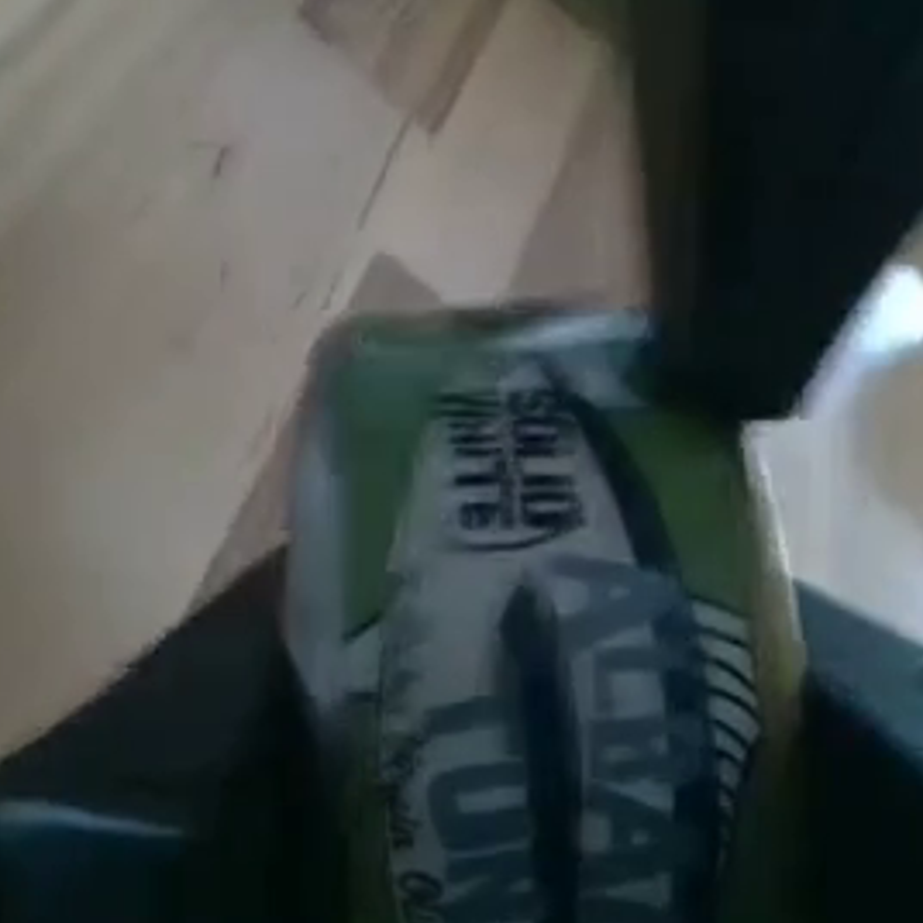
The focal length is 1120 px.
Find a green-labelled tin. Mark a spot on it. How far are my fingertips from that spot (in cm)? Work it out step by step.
Where the fingertips would meet: pixel (515, 571), depth ≈ 10.9 cm
Green-labelled tin: pixel (528, 511), depth ≈ 7.8 cm
Ahead = object depth - fingertip depth = 7.8 - 10.9 = -3.1 cm
Right of the fingertips ≈ -0.2 cm
Down from the fingertips ≈ -0.9 cm
Total distance = √(ahead² + right² + down²) = √((-3.1)² + (-0.2)² + (-0.9)²) = 3.2 cm
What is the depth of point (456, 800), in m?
0.070
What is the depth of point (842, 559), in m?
0.295
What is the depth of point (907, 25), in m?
0.073
